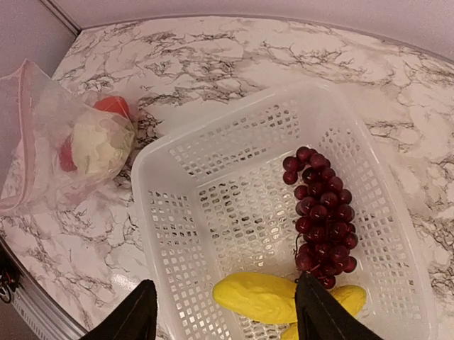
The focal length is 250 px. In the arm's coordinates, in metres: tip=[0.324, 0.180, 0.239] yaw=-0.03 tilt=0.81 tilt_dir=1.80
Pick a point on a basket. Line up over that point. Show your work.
Basket: at (215, 203)
Spot straight below the gripper: (266, 259)
Error right in the image ≈ -0.070 m
Error up in the image ≈ 0.081 m
Image right, in the arm's axes = (cos(yaw), sin(yaw)) = (cos(-0.03), sin(-0.03)) = (1.000, -0.030)
Image up, in the arm's axes = (-sin(yaw), cos(yaw)) = (0.030, 1.000)
Move = error right × image right + error up × image up = -0.070 × (1.000, -0.030) + 0.081 × (0.030, 1.000) = (-0.068, 0.083) m
Goal = tip + move = (0.324, 0.180) + (-0.068, 0.083) = (0.256, 0.263) m
Distance to move = √((-0.068)² + 0.083²) = 0.107 m
Lined up before moving (within 0.02 m)? 0.107 ≥ 0.02, so no
